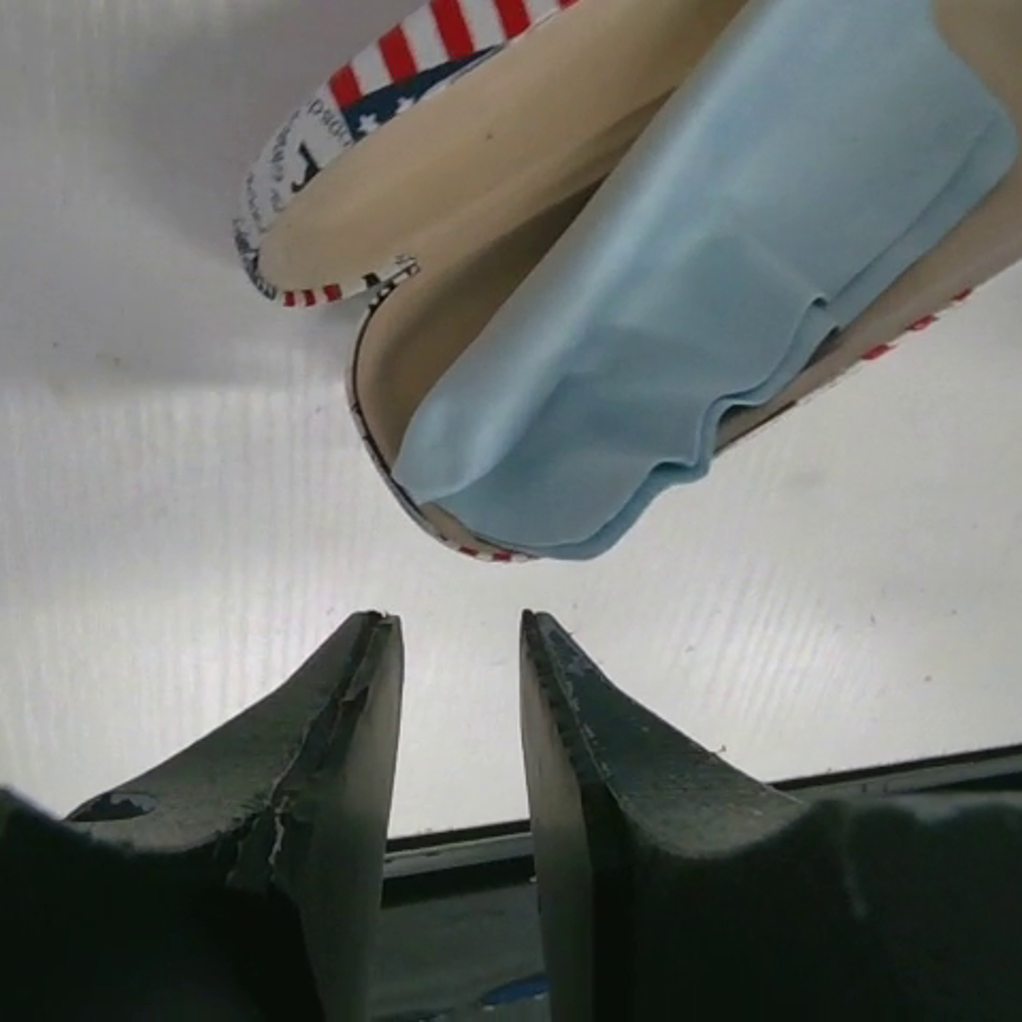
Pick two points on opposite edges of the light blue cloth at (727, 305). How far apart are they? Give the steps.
True size ≈ 4.8 cm
Opposite edges: (606, 184), (796, 373)
Size in pixels = sqrt((796 - 606)^2 + (373 - 184)^2) = 268 px
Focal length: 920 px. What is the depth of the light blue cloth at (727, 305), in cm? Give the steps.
Distance = focal length * true size / size in pixels = 920 * 4.8 / 268 = 16.5 cm
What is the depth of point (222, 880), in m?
0.048
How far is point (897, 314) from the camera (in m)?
0.167
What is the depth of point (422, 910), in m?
0.296
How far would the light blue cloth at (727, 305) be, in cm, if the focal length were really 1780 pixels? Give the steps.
Distance = focal length * true size / size in pixels = 1780 * 4.8 / 268 = 31.9 cm
